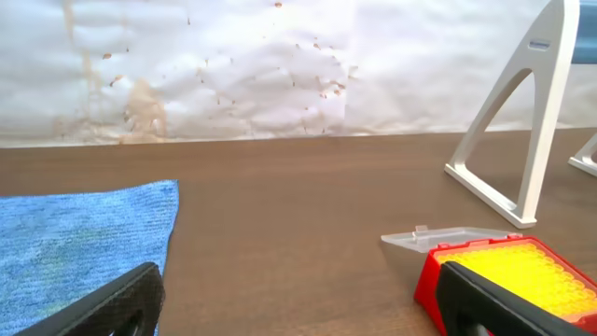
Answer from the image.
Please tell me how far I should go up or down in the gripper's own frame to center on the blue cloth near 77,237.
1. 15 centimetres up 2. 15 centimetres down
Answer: 2. 15 centimetres down
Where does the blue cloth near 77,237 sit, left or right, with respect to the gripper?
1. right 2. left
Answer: 2. left
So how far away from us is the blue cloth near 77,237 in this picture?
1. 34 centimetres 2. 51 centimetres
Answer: 1. 34 centimetres
